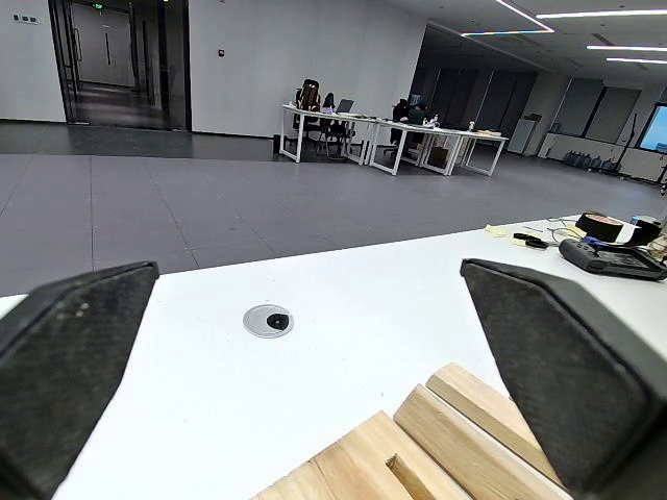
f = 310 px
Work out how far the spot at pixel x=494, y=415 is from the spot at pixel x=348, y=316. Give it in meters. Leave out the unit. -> 0.19
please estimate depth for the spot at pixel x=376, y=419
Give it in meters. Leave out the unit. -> 0.26
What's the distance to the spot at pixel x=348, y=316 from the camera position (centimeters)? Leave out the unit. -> 42
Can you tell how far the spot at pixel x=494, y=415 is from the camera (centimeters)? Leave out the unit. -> 29
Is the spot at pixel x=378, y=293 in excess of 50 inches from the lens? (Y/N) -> N.
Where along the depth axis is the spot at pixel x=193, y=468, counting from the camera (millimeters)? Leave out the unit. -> 224
